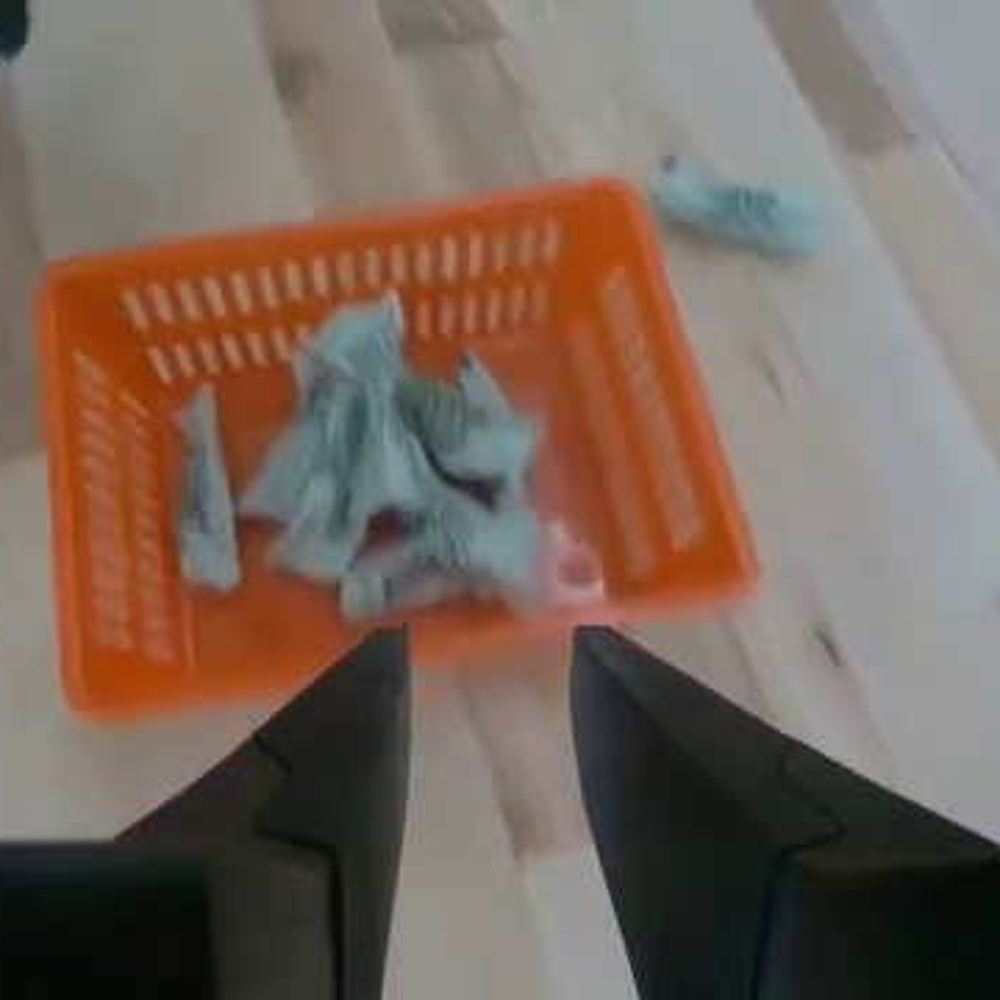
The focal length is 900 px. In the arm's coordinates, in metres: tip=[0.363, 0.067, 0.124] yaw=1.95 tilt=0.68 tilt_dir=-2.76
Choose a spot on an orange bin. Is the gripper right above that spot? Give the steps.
Orange bin: pixel (112, 668)
Where the gripper would land: (440, 741)
Gap right in the image ≈ -0.076 m
Gap up in the image ≈ 0.013 m
Image right, in the arm's axes = (cos(yaw), sin(yaw)) = (cos(1.95), sin(1.95)) = (-0.370, 0.929)
Image up, in the arm's axes = (-sin(yaw), cos(yaw)) = (-0.929, -0.370)
Move = gap right · image right + gap up · image up = -0.076 · (-0.370, 0.929) + 0.013 · (-0.929, -0.370) = (0.016, -0.075) m
Target = tip + move = (0.363, 0.067) + (0.016, -0.075) = (0.379, -0.008) m
Distance to move = √(0.016² + (-0.075)²) = 0.077 m
Lined up (within 0.02 m)? 0.077 ≥ 0.02, so no
